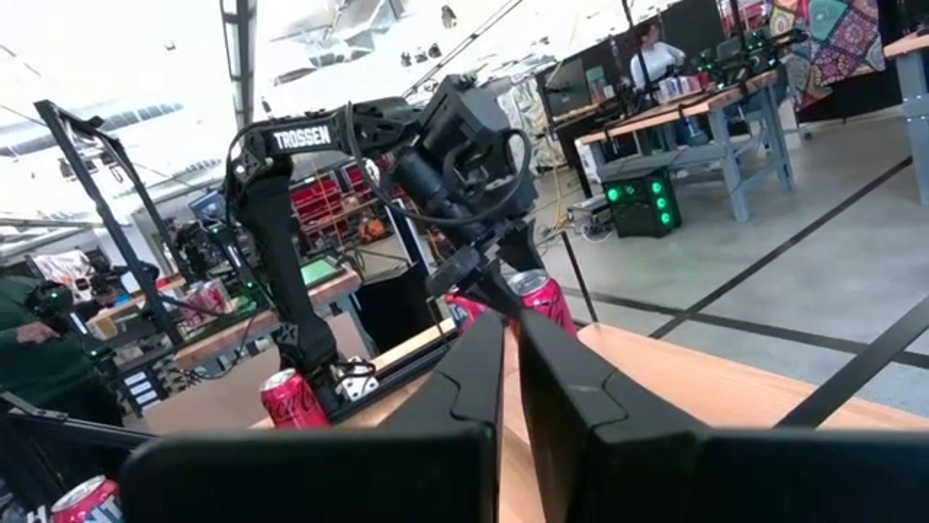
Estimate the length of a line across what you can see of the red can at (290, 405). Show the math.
Actual size ≈ 6.4 cm
Opposite edges: (271, 416), (312, 394)
Apparent size = √((312 - 271)² + (416 - 394)²) = 47 px
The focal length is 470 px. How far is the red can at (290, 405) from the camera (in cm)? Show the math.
Depth = focal length × actual size / apparent size = 470 × 6.4 / 47 = 64.0 cm
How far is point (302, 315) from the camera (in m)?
0.71
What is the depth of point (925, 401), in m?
1.27
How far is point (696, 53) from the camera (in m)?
3.91
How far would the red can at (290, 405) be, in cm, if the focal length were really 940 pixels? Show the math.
Depth = focal length × actual size / apparent size = 940 × 6.4 / 47 = 128.0 cm
